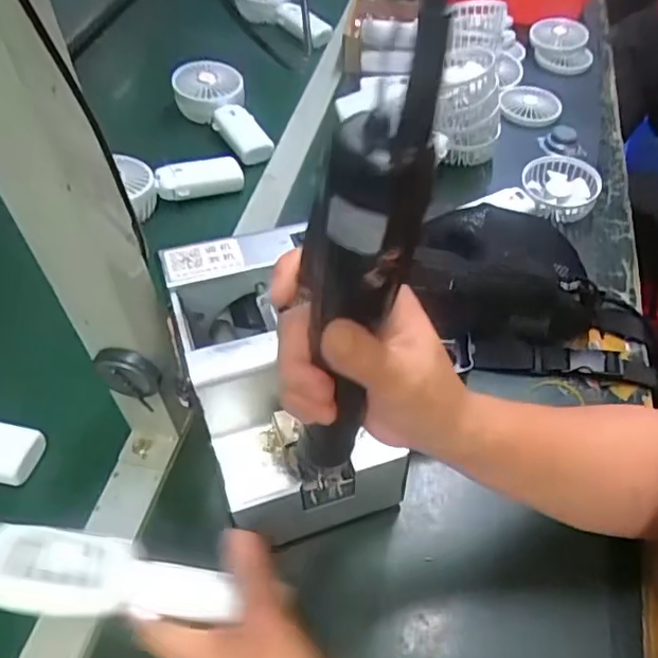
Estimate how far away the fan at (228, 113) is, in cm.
78.0
